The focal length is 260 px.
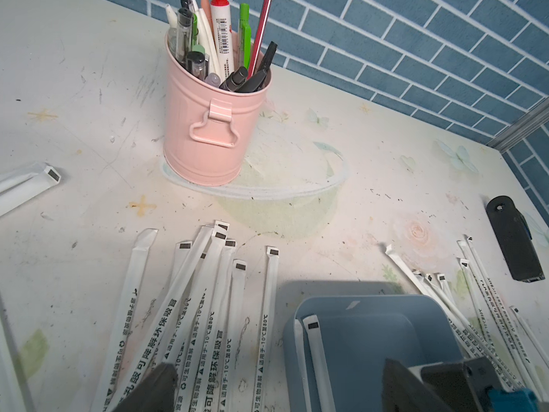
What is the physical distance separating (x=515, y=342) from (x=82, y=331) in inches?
20.43

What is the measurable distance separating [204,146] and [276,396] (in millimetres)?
219

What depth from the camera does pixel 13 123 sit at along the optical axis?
0.836 ft

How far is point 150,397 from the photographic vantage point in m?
0.073

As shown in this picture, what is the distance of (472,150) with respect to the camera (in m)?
0.655

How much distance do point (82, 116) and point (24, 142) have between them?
59mm

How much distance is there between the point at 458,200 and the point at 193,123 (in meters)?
0.512

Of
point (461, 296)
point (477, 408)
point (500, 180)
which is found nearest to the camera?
point (477, 408)

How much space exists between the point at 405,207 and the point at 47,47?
0.528 meters

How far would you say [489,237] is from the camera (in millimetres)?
473

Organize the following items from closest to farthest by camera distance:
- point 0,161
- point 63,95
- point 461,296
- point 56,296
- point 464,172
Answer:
point 56,296, point 0,161, point 63,95, point 461,296, point 464,172

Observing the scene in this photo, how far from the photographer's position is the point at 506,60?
0.558 meters

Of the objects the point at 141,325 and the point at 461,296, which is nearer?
the point at 141,325

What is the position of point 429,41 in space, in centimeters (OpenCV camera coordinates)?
(30.5, -30.0, 51.8)

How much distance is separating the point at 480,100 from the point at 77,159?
810mm

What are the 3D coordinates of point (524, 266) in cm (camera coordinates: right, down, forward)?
(41.7, 9.5, 42.1)

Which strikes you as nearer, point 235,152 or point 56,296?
point 56,296

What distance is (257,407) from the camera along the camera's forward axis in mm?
203

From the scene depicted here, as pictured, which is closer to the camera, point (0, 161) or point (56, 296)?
point (56, 296)

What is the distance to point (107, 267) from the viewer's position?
218 millimetres

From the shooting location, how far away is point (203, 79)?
0.215 metres

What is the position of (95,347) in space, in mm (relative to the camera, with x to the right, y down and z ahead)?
(-133, 98, 188)

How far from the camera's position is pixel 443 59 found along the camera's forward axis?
546 millimetres
